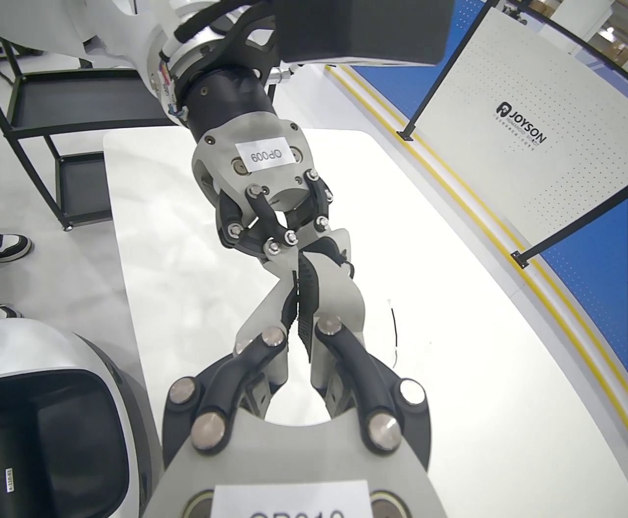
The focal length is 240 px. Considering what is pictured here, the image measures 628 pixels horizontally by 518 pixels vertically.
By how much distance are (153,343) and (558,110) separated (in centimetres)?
197.2

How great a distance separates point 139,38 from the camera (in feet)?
0.43

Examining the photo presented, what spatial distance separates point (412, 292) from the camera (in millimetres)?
378

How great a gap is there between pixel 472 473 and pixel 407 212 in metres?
0.41

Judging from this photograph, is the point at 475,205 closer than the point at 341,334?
No

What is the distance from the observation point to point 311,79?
192.6 centimetres

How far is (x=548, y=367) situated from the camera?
388mm

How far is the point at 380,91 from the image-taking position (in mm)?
1772

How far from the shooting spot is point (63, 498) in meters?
0.34

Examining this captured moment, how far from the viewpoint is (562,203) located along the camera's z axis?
4.259 feet

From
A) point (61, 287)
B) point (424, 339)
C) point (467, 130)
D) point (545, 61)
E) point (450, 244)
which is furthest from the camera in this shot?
point (467, 130)

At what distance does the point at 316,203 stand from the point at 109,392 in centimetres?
52.5

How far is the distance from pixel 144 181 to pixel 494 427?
57.6cm

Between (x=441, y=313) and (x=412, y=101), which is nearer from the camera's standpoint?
(x=441, y=313)

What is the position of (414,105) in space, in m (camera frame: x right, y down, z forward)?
(0.768, -1.070, 1.655)

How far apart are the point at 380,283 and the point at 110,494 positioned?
21.73 inches

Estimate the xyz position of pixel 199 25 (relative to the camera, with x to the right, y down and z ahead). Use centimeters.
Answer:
(-4.7, -10.1, 9.8)

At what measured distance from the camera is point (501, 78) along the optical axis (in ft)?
4.18

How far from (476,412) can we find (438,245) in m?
0.28

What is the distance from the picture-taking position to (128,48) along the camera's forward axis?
0.14 metres

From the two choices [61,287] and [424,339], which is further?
[61,287]

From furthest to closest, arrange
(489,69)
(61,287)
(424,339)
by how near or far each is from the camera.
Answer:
(489,69), (61,287), (424,339)

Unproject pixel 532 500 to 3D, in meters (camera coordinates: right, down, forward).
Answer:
(0.285, 0.308, 0.259)
